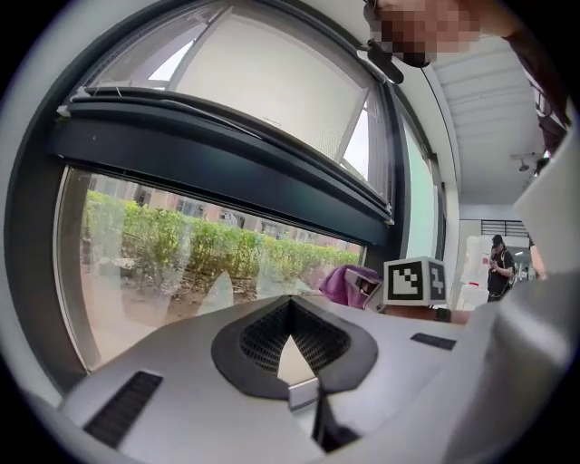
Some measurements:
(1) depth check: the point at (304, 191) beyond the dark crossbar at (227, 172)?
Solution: Yep.
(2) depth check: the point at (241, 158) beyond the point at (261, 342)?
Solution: Yep.
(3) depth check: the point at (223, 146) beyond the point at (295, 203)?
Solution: Nope.
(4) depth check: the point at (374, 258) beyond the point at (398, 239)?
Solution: Yep.
